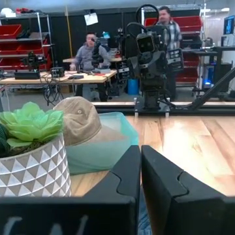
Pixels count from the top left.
[INFO] distance between the tan hat @ <77, 121> and the point at <137, 102>: 0.409 m
[INFO] distance between the point at <4, 76> and the point at <17, 32>: 2.630 m
[INFO] distance between the point at <122, 209> and the point at <148, 155>: 0.057 m
[INFO] distance between the point at <38, 50> and the point at <21, 166>: 4.720 m
[INFO] the tan hat @ <77, 121> depth: 0.465 m
[INFO] the point at <122, 209> camera distance: 0.034 m
[INFO] which nearer the point at <21, 166> vs the point at <17, 32>: The point at <21, 166>
[INFO] viewer distance to the point at <148, 155>: 0.090 m
